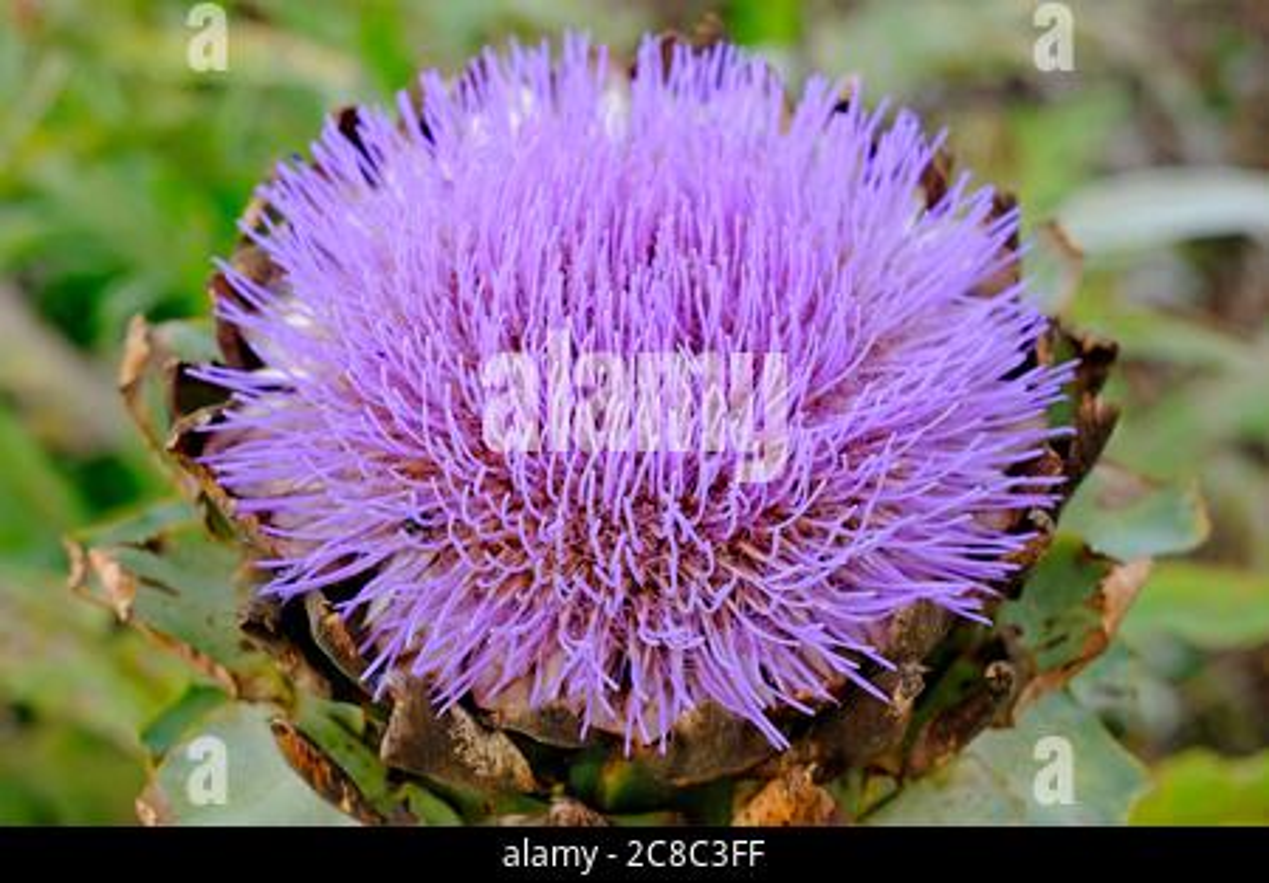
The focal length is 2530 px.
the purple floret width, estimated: 4.5 inches
